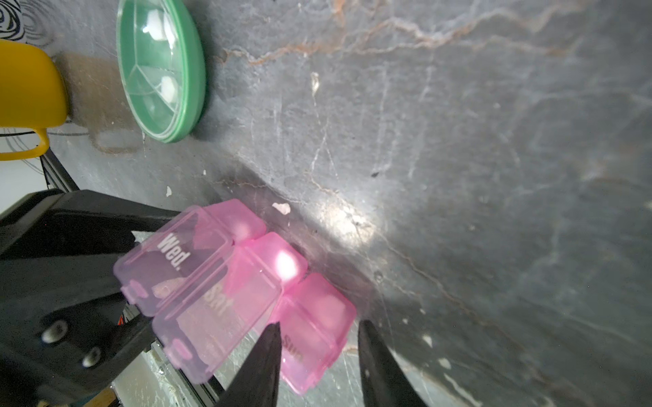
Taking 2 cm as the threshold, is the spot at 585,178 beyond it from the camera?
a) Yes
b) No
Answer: a
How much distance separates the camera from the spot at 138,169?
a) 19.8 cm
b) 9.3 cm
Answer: a
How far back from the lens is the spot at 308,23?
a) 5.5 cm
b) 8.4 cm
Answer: b
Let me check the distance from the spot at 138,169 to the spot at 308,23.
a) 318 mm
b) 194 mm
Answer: b
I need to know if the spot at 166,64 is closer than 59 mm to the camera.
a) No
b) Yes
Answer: a
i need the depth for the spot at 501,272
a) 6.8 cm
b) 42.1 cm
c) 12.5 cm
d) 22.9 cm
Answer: a
